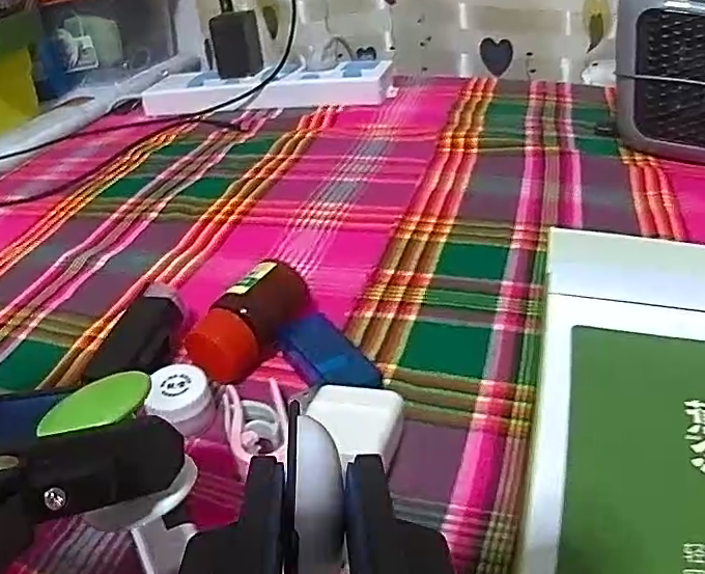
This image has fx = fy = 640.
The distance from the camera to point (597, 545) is 7 in.
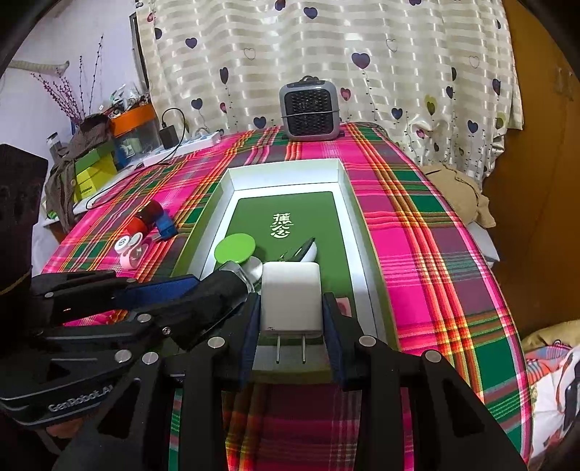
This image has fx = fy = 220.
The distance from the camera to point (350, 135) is 18 in.
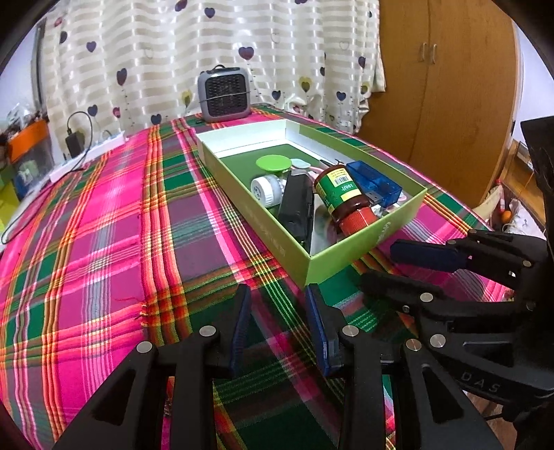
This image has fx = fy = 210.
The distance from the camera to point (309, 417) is 3 in.
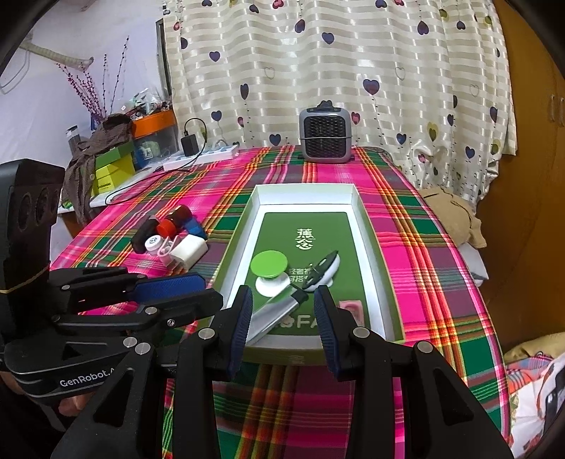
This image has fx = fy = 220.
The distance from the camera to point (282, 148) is 25 in.
